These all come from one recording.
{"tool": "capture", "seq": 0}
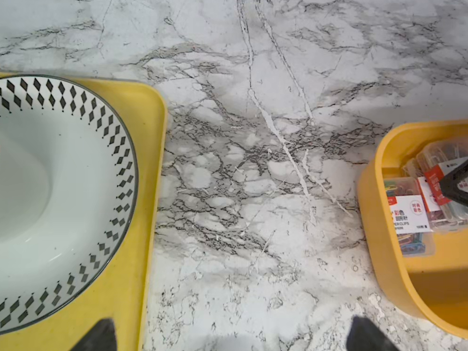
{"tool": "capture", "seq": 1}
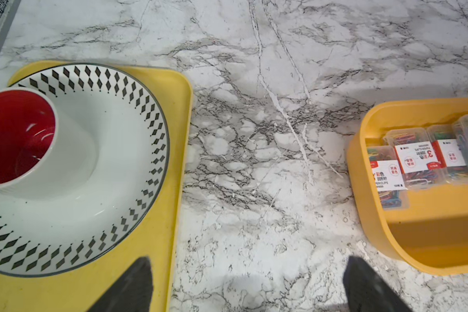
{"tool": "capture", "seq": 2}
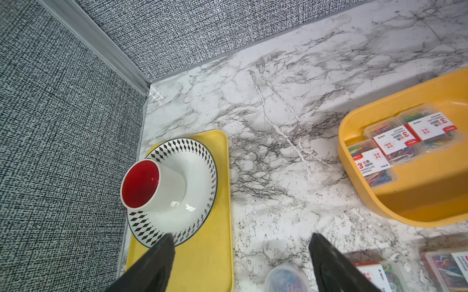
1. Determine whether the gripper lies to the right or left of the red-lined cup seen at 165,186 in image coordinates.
right
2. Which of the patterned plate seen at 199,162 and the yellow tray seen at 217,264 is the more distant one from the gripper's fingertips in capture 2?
the patterned plate
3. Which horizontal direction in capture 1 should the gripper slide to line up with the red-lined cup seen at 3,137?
left
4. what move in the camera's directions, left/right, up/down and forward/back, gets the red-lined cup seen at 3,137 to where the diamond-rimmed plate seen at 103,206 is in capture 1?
right: 76 millimeters; down: 69 millimeters; forward: 31 millimeters
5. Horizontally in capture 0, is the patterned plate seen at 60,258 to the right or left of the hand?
left
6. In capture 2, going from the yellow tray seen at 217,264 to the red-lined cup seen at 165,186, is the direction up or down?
up
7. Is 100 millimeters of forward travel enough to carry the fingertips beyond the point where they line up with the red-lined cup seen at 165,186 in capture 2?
no
